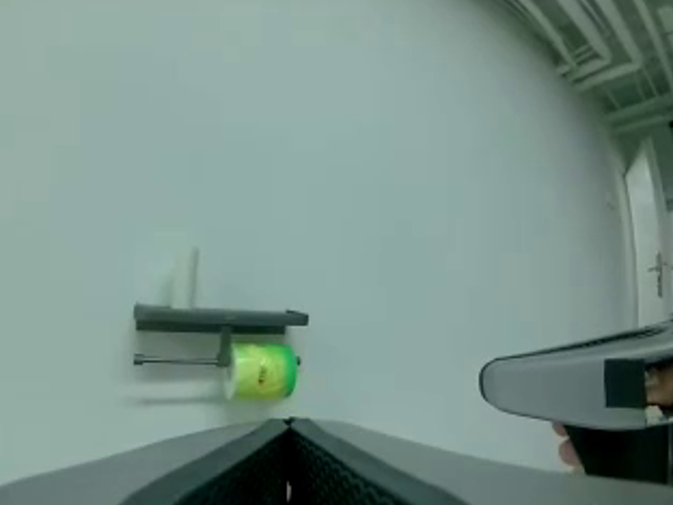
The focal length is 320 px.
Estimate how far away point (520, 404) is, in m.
0.096
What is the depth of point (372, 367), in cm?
72.0
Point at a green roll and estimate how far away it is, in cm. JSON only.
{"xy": [262, 372], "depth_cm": 49.4}
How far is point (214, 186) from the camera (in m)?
0.612
